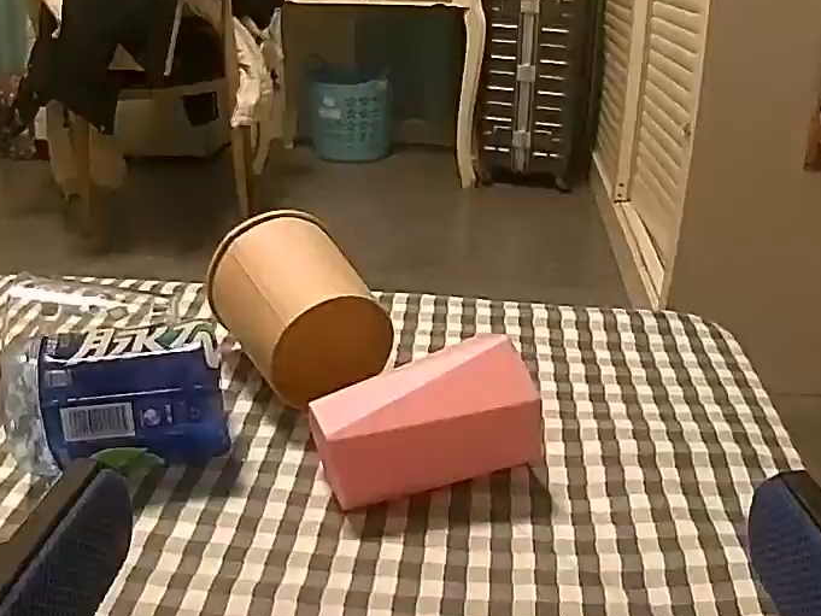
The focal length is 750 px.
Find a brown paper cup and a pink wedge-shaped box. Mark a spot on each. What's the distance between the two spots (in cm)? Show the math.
Brown paper cup: pixel (286, 291), depth: about 37.7 cm
Pink wedge-shaped box: pixel (459, 411), depth: about 31.7 cm
Gap across the image: about 10.1 cm
Depth gap = 37.7 - 31.7 = 6.0 cm
Straight-line distance = sqrt(gap across the image^2 + depth gap^2) = sqrt(10.1^2 + 6.0^2) = 11.7 cm
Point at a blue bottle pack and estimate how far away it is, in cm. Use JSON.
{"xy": [78, 394], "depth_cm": 30.5}
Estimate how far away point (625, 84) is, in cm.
194.8
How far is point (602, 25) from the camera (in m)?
2.365
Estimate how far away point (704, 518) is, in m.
0.315
